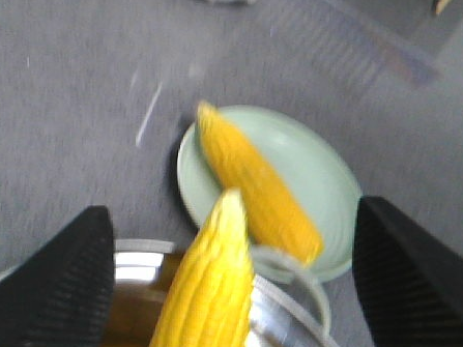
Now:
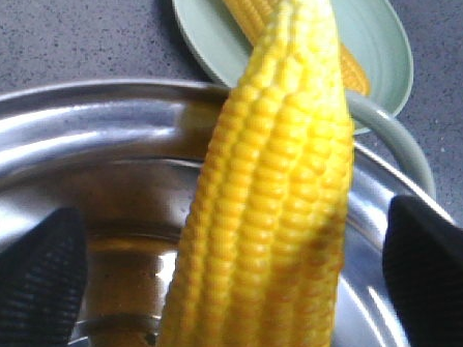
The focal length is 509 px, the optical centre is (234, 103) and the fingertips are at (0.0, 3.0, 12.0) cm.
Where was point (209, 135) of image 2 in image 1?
[171, 281]
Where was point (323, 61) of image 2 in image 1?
[232, 242]
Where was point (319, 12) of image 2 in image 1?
[231, 214]
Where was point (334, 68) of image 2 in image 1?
[238, 246]
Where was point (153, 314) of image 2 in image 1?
out of view
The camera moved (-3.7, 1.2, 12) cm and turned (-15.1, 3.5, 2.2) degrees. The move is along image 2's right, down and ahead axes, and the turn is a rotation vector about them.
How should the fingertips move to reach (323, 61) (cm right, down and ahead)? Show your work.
Match in image 1: (232, 242)
Lens distortion: small
Without the rotation = (232, 242) rotated by (15.1, -3.5, -2.2) degrees = (204, 105)
Parallax in x = 204 - 323 = -119 px
Pixels from centre = 204 - 234 = -30 px
Depth = (focal length × move right - pixels from centre × move ahead) / parallax = (509 × (-3.7) - (-30) × 12) / (-119) = (-1883.3 - (-360)) / (-119) = -1523.3 / (-119) = 12.8 cm
Right of the camera = (x - centre x) × depth / focal length = (323 - 234) × 12.8 / 509 = 2.2 cm
Down from the camera = (y - centre y) × depth / focal length = (61 - 103) × 12.8 / 509 = -1.1 cm
Offset = (right, down, depth) - fingertips = (2.2, -1.1, 12.8) - (0.0, 3.0, 12.0) = (2.2, -4.1, 0.8) cm
Would the fingertips close on that exact spot? no
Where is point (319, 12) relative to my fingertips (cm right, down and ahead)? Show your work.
Match in image 1: (231, 214)
Lens distortion: small
Without the rotation = (231, 214) rotated by (15.1, -3.5, -2.2) degrees = (202, 79)
Parallax in x = 202 - 319 = -117 px
Pixels from centre = 202 - 234 = -32 px
Depth = (focal length × move right - pixels from centre × move ahead) / parallax = (509 × (-3.7) - (-32) × 12) / (-117) = (-1883.3 - (-384)) / (-117) = -1499.3 / (-117) = 12.8 cm
Right of the camera = (x - centre x) × depth / focal length = (319 - 234) × 12.8 / 509 = 2.1 cm
Down from the camera = (y - centre y) × depth / focal length = (12 - 103) × 12.8 / 509 = -2.3 cm
Offset = (right, down, depth) - fingertips = (2.1, -2.3, 12.8) - (0.0, 3.0, 12.0) = (2.1, -5.3, 0.8) cm
Would the fingertips close on that exact spot? no
